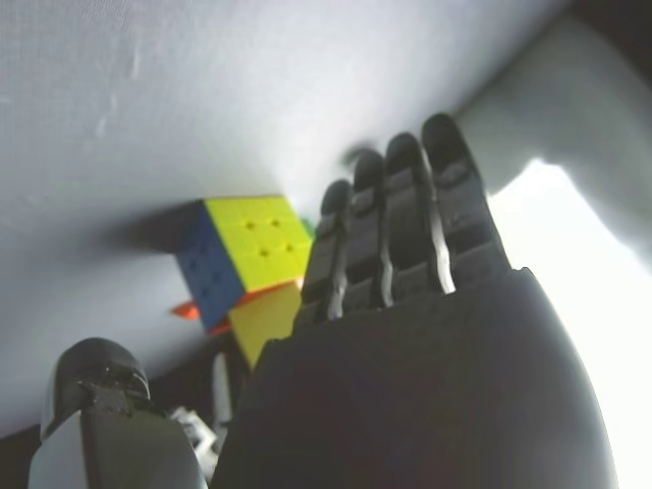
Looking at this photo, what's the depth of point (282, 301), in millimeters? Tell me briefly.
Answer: Point (282, 301) sits 279 millimeters from the camera.
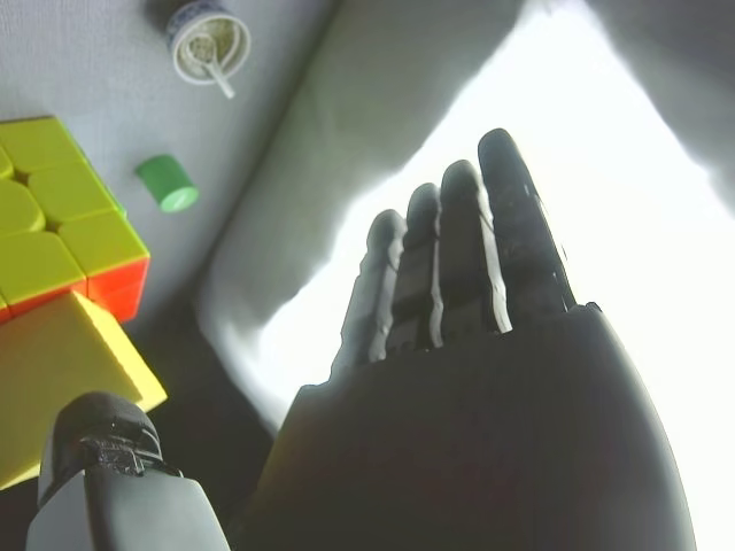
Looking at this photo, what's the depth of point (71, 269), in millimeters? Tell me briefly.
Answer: Point (71, 269) sits 168 millimeters from the camera.
